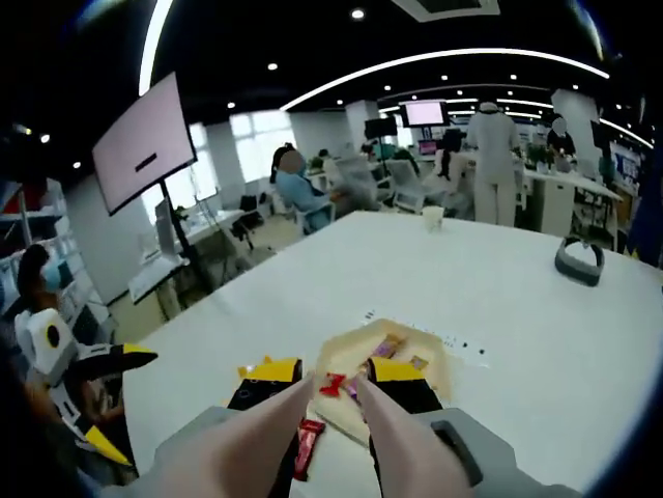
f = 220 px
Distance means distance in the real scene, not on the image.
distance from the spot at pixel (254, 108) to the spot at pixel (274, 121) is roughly 0.6 m
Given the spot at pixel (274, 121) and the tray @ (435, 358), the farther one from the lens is the spot at pixel (274, 121).
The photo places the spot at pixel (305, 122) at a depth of 5.1 m.
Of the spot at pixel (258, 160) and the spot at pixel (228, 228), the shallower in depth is the spot at pixel (228, 228).
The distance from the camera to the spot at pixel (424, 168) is 2.0 m.
